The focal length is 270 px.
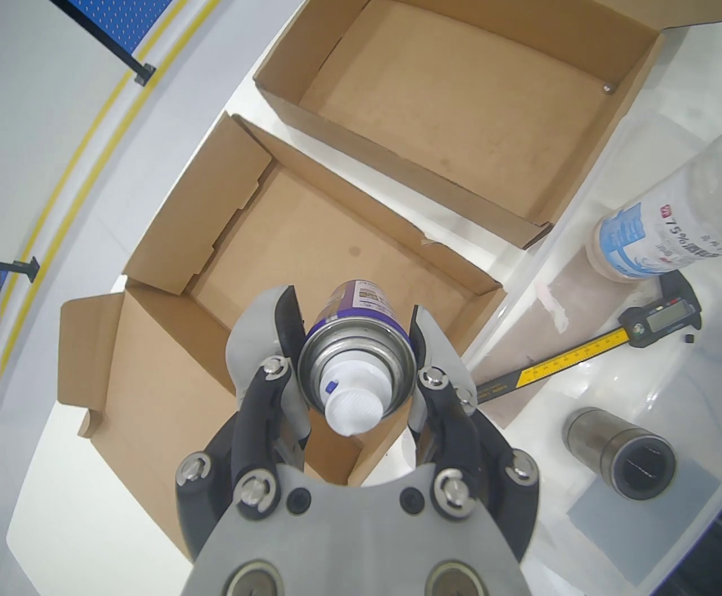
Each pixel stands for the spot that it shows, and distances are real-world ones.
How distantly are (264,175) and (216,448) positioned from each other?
330mm

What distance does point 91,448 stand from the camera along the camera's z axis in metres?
0.370

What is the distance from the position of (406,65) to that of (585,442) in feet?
1.378

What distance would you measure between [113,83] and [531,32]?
2282 mm

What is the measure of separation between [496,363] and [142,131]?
2141mm

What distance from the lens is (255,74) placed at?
0.860 feet

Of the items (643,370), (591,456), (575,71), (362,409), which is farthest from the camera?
(575,71)

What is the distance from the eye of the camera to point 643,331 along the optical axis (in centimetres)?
22.2

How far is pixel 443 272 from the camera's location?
277 millimetres

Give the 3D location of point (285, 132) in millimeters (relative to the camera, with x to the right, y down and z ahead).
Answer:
(-89, -221, 327)

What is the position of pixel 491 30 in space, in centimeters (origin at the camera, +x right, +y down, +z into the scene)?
(15.0, -31.4, 27.6)

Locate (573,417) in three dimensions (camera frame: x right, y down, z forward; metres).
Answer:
(0.202, 0.099, 0.241)

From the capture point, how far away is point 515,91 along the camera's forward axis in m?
0.270

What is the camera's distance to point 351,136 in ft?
0.800

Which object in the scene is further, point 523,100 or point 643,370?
point 523,100

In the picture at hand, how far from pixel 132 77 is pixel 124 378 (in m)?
2.199

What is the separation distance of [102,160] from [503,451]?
7.763 ft

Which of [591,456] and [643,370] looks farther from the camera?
[643,370]

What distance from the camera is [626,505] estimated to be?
0.225 meters

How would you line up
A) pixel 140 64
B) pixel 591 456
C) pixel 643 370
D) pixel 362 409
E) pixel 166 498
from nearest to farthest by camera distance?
1. pixel 362 409
2. pixel 591 456
3. pixel 643 370
4. pixel 166 498
5. pixel 140 64

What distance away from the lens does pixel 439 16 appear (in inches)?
11.46

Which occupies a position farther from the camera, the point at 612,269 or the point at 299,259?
the point at 299,259

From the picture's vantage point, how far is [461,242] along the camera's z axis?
278 mm
